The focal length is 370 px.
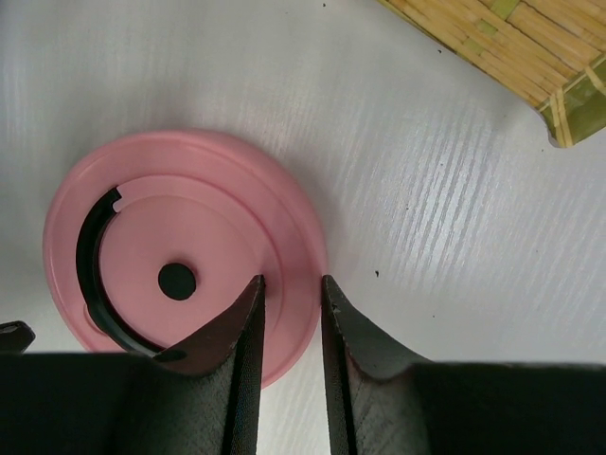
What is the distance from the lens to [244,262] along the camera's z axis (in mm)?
151

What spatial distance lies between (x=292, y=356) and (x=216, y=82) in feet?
0.39

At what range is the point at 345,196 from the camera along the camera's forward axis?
155mm

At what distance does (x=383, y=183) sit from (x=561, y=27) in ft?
0.24

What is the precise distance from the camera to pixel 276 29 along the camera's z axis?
13.9 centimetres

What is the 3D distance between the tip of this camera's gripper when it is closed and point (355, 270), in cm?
3.1

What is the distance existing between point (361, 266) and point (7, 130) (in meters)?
0.17

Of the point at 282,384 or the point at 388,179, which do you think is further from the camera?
the point at 282,384

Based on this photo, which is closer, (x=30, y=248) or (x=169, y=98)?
(x=169, y=98)

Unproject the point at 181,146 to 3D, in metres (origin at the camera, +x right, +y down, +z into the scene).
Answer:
(-0.046, -0.032, 0.139)

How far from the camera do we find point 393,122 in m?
0.14

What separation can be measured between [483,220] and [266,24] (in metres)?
0.12

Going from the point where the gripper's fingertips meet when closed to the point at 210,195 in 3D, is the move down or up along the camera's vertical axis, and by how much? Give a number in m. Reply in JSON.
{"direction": "up", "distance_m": 0.034}

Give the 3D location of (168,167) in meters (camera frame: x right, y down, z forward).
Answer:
(-0.052, -0.024, 0.143)

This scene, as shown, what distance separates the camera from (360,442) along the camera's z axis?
66mm

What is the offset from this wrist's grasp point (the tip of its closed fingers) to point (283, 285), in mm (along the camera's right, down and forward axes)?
(-4, 2, 0)

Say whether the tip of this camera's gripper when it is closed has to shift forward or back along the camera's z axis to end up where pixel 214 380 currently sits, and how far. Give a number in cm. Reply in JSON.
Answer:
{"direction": "back", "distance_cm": 9.6}

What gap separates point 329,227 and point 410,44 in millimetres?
77

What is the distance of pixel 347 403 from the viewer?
0.238 feet

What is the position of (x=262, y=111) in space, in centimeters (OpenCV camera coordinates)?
(-1.6, -4.8, 14.9)

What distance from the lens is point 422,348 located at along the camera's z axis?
0.17m

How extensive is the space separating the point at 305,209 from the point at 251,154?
0.03 metres

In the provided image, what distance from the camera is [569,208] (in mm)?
146

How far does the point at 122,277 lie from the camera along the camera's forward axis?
0.533 ft

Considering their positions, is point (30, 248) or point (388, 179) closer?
point (388, 179)
